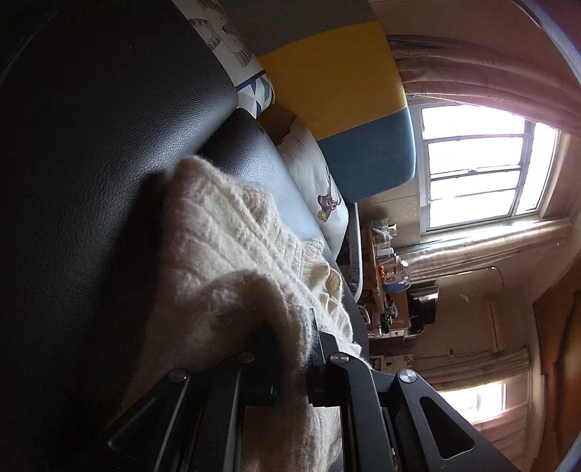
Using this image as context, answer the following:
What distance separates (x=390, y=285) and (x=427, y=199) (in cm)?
89.9

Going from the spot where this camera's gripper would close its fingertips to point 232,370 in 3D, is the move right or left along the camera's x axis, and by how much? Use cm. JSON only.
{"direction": "left", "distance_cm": 2.1}

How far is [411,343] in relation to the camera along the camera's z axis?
2550mm

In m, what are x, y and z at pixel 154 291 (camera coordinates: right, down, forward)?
(-0.074, 0.020, 0.106)

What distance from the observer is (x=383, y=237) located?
4.371 ft

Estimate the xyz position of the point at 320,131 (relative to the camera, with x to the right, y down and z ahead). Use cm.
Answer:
(10.9, -43.7, 70.9)

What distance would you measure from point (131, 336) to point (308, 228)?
27.5 cm

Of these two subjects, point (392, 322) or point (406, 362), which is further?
point (406, 362)

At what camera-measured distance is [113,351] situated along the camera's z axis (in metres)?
0.075

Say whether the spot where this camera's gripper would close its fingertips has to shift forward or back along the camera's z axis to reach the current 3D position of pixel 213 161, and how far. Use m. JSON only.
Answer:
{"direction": "forward", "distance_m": 0.033}

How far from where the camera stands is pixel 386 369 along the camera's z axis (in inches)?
94.44

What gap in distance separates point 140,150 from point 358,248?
85.9cm

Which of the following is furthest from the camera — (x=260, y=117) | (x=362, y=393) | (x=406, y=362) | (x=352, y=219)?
(x=406, y=362)

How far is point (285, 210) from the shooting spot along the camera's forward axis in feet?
0.872

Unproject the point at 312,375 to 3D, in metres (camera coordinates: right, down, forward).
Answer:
(0.009, 0.048, 0.079)

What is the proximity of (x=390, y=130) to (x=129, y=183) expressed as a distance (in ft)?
2.913

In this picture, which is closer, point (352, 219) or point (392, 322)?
point (352, 219)

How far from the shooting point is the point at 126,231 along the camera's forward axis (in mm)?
94

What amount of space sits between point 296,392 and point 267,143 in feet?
0.849

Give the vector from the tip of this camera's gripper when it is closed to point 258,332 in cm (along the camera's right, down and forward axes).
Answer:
(-1.4, 0.2, -3.0)

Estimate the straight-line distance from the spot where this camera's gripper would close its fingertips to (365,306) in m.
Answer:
1.529

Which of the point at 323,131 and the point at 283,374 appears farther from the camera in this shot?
the point at 323,131

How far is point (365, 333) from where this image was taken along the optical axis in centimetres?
72.6

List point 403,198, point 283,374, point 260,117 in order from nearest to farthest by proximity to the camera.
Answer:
point 283,374 < point 260,117 < point 403,198

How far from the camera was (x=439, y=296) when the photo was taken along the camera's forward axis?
2320 millimetres

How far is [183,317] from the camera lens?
3.54 inches

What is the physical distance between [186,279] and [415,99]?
1.202 m
